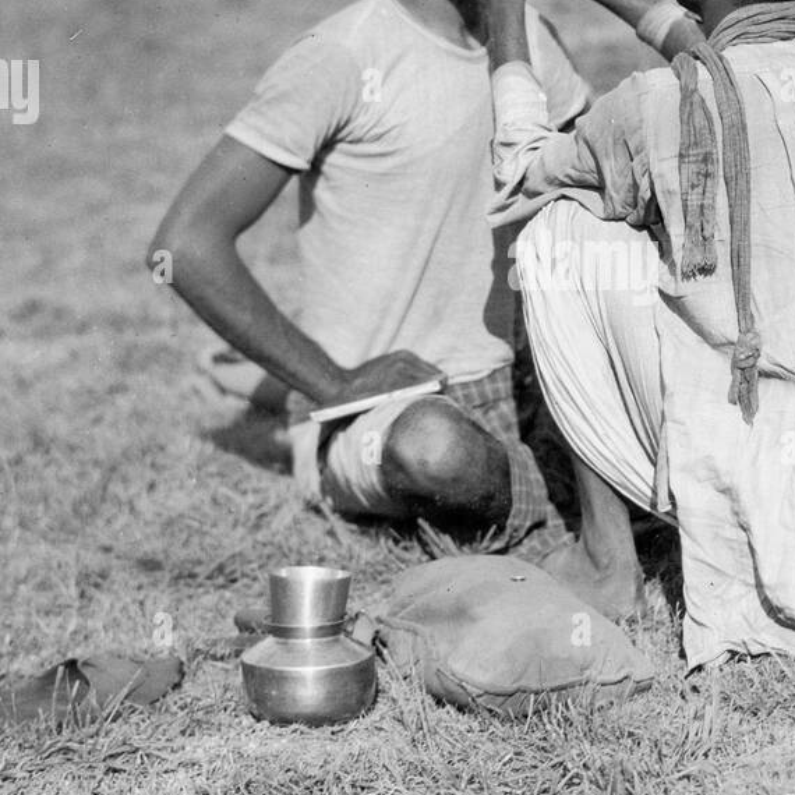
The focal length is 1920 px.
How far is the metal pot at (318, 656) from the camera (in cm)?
402.3
